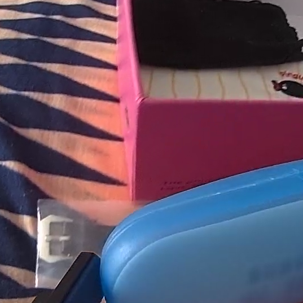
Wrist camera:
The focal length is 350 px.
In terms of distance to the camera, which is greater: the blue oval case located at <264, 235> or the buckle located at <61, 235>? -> buckle
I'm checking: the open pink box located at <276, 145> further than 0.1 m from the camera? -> yes
